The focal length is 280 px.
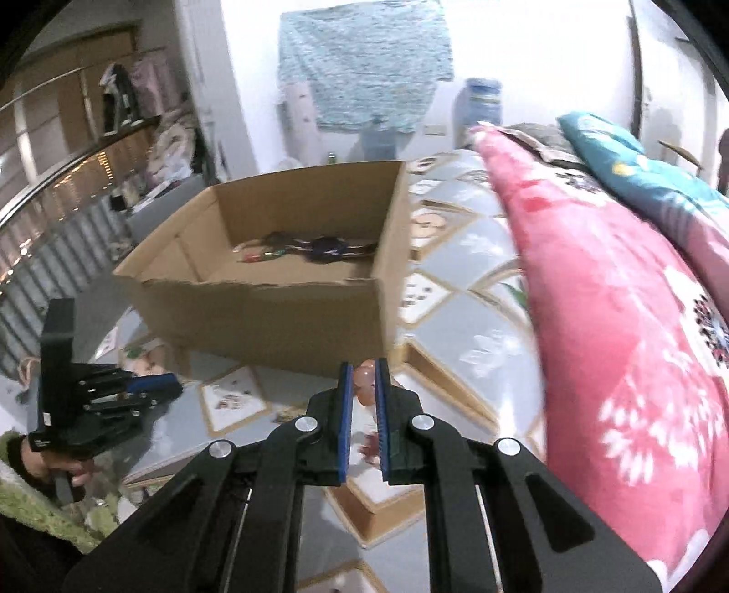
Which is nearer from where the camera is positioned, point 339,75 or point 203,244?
point 203,244

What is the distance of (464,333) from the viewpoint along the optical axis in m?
0.239

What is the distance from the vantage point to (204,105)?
1399mm

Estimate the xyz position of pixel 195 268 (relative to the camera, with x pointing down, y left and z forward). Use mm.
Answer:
(-48, 240, 354)

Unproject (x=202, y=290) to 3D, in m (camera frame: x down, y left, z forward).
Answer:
(-0.008, 0.117, 0.184)

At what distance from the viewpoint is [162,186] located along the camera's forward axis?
4.235ft

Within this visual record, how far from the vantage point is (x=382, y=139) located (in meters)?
1.897

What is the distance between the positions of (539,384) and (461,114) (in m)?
2.190

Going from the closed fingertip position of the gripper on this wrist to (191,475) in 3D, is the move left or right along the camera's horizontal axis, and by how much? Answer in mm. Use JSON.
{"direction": "left", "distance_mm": 45}

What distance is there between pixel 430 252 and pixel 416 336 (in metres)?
0.130

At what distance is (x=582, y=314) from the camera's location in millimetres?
207

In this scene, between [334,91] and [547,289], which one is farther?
[334,91]

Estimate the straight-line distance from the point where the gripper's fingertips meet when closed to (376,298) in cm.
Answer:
4.6

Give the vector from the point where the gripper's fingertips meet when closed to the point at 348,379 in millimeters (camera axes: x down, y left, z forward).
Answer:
(-7, 6, -24)

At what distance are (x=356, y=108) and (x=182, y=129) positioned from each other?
53.45 inches

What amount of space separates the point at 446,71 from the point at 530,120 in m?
0.718

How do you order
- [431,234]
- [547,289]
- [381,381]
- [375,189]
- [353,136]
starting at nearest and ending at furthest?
[381,381] < [547,289] < [375,189] < [431,234] < [353,136]

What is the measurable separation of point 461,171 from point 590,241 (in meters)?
0.293

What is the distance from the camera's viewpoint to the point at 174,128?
1483 millimetres

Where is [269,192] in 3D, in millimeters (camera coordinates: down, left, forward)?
(-154, 129, 361)

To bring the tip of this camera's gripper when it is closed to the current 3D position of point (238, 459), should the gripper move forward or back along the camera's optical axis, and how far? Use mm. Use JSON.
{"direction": "back", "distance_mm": 65}

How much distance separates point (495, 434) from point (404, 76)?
224.6cm

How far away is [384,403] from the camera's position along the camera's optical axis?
9.1 cm

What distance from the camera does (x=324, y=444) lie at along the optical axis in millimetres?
73

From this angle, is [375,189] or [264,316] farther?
[375,189]

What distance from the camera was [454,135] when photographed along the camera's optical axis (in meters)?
1.830

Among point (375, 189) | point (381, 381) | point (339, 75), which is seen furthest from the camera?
point (339, 75)
